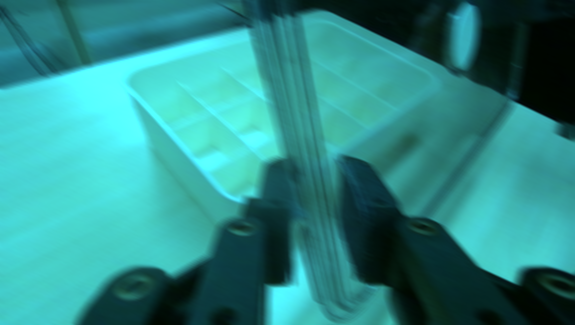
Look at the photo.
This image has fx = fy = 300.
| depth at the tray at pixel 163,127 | 0.24 meters |
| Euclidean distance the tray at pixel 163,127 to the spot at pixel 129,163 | 0.09 meters |
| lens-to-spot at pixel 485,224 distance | 0.30 meters |
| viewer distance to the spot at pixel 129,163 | 0.30 meters |
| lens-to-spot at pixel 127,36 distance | 1.71 meters |
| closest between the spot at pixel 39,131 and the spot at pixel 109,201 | The spot at pixel 109,201 |
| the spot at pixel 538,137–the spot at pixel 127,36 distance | 1.96 meters |
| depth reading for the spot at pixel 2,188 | 0.26 meters |
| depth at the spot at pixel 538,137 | 0.42 meters |
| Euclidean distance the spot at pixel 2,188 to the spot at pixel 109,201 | 0.09 meters |
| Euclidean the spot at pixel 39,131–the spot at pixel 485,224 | 0.48 meters |
